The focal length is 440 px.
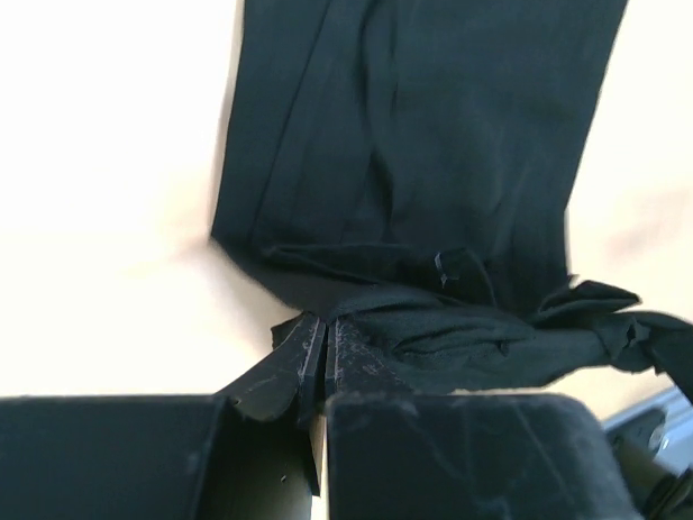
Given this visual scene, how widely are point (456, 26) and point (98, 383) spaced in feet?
0.94

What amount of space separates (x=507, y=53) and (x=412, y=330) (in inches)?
8.23

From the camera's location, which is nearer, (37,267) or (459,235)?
(37,267)

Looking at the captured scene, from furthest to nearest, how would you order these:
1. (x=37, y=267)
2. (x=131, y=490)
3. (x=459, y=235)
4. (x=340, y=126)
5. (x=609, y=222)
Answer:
(x=609, y=222)
(x=459, y=235)
(x=340, y=126)
(x=37, y=267)
(x=131, y=490)

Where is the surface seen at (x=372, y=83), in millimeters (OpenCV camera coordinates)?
(15, -100, 251)

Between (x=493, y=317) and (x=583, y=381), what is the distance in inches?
12.05

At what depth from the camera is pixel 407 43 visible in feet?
0.83

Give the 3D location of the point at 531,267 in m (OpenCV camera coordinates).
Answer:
(0.141, 0.006, 0.334)

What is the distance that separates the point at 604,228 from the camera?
14.94 inches

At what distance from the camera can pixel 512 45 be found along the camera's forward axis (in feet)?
0.93

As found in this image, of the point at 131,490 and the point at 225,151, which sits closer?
the point at 131,490

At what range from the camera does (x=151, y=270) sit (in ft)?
0.76

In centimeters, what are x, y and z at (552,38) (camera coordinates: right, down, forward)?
(13.8, -14.9, 29.5)

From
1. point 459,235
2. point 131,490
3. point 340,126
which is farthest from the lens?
point 459,235

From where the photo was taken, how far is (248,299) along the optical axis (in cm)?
25.7

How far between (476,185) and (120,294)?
0.23m

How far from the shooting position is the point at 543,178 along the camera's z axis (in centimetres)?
32.7

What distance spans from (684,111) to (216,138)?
1.320 ft

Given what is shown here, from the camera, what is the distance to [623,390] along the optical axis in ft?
1.55

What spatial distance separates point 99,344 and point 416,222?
19.7cm

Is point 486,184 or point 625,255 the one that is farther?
point 625,255

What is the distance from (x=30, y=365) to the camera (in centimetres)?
21.7

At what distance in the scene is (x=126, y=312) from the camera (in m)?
0.23
